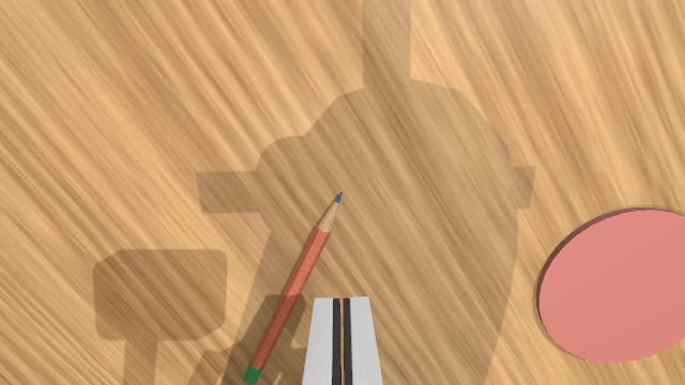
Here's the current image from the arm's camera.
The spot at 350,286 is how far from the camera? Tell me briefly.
Estimated at 20.3 cm.
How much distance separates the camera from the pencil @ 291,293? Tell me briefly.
It's roughly 19.6 cm from the lens.
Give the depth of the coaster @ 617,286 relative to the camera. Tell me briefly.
19.4 cm, roughly.
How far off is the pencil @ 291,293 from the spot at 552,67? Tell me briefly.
Somewhere around 15.7 cm.
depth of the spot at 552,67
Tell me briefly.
16.6 cm from the camera.
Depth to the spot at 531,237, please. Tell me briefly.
The spot at 531,237 sits about 19.1 cm away.
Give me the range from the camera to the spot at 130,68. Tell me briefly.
It's about 17.1 cm away.
